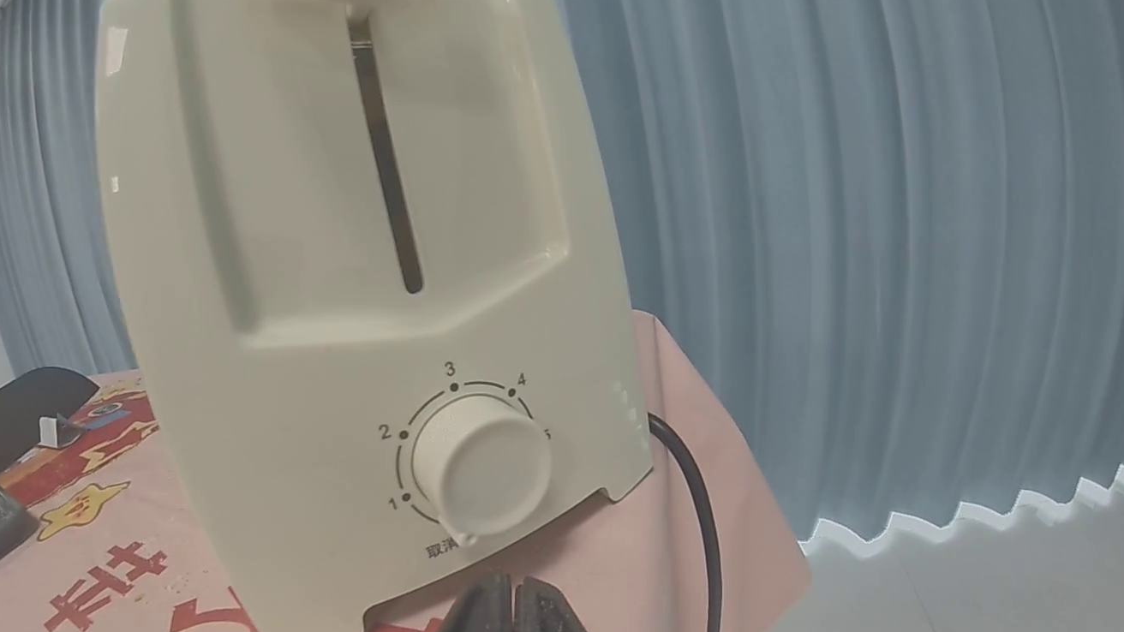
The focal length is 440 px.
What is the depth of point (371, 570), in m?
0.10
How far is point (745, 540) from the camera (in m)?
0.27
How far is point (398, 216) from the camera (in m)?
0.09
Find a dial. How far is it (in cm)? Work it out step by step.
Location: (480, 463)
Endpoints: (445, 403), (519, 522)
Span in pixels = sqrt((519 - 445)**2 + (522 - 403)**2) = 140 px
Physical span ~ 3.2 cm
Depth = focal length * physical span / span in pixels = 440 * 3.2 / 140 = 10.1 cm
